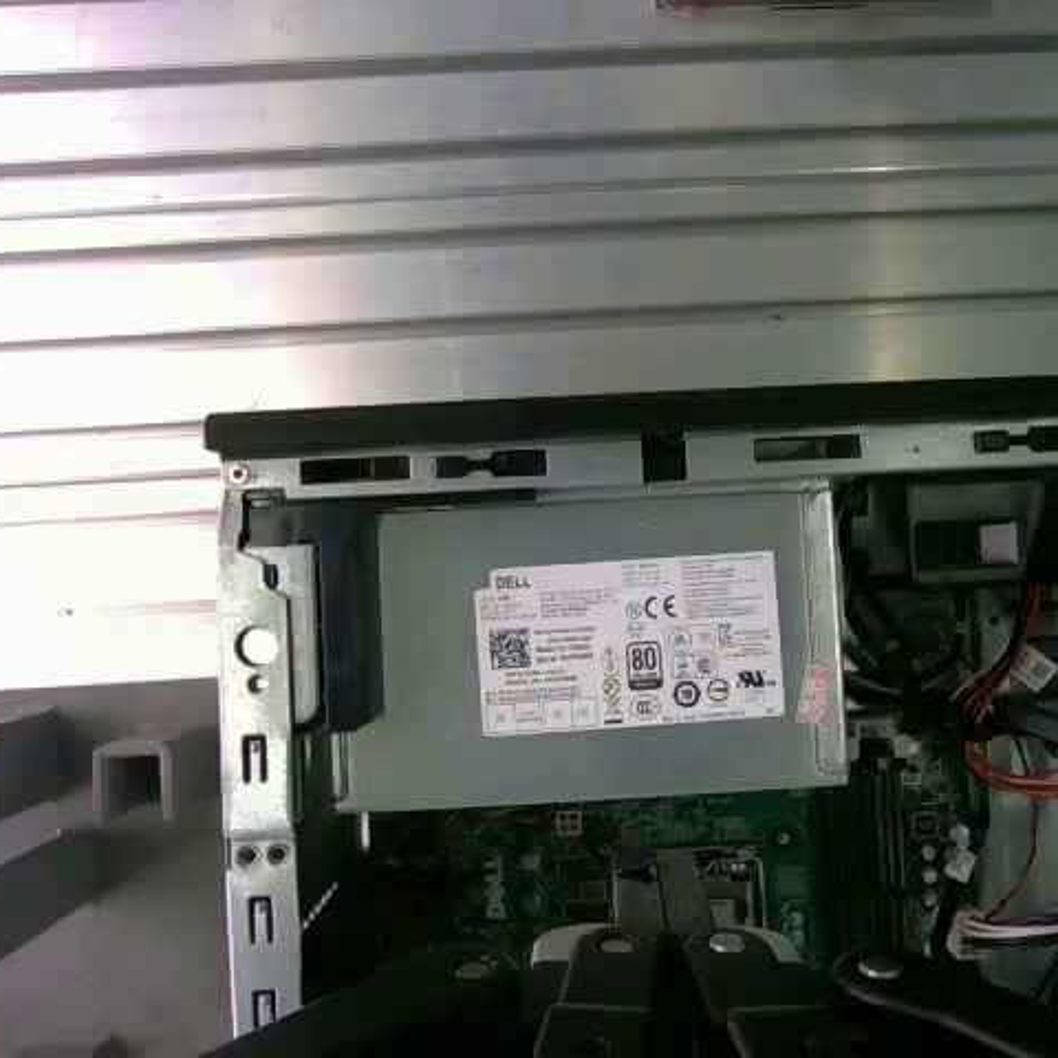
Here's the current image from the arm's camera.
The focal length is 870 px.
<question>Estimate the distance between the camera and the grey power-supply box. [m] Reply in plain English.</question>
<answer>0.222 m or so.</answer>
<question>Estimate the physical length of the grey power-supply box from the picture. [m] Reply in plain English.</question>
<answer>Around 0.117 m long.</answer>
<question>To pick up the grey power-supply box, how wide is it across? [m] Reply in plain English.</question>
<answer>0.076 m wide.</answer>
